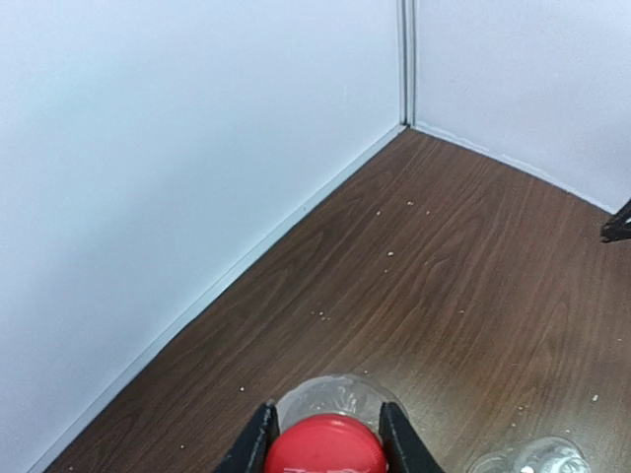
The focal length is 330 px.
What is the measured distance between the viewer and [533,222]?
0.48 m

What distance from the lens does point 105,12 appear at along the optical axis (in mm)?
218

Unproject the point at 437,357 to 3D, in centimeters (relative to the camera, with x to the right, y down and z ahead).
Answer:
(13.7, 13.4, 37.3)

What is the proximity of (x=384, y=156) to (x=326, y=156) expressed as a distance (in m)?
0.13

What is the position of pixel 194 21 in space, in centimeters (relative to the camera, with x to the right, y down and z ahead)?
(-14.6, -25.4, 29.6)

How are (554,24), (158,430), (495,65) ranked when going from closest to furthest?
1. (158,430)
2. (554,24)
3. (495,65)

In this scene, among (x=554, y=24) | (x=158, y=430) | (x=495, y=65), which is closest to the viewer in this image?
(x=158, y=430)

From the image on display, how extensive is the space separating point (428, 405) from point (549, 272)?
0.894ft

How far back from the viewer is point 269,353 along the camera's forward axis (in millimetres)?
409

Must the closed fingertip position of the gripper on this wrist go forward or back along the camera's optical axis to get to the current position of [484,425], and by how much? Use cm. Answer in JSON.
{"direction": "forward", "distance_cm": 21.7}

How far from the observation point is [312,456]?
0.07 meters

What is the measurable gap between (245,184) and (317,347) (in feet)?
0.82

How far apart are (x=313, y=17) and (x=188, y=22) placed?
8.04 inches

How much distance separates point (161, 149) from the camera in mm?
343

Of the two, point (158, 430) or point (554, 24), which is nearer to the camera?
point (158, 430)

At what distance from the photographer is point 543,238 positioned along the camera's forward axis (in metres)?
0.46

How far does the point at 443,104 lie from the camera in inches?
25.84

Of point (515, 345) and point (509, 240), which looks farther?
point (509, 240)

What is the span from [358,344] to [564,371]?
275 mm

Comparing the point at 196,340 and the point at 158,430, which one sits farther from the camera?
the point at 196,340

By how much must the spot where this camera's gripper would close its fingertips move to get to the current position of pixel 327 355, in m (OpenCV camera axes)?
(0.003, 0.081, 0.304)

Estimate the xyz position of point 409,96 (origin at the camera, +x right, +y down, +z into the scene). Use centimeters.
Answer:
(19.3, -34.1, 68.4)

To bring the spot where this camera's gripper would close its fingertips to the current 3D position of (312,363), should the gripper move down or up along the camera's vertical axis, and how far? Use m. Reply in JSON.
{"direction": "down", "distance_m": 0.091}

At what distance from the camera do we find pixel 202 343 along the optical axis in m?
0.43

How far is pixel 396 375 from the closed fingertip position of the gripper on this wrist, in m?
0.30

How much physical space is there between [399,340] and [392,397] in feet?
0.24

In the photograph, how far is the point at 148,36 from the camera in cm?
26.7
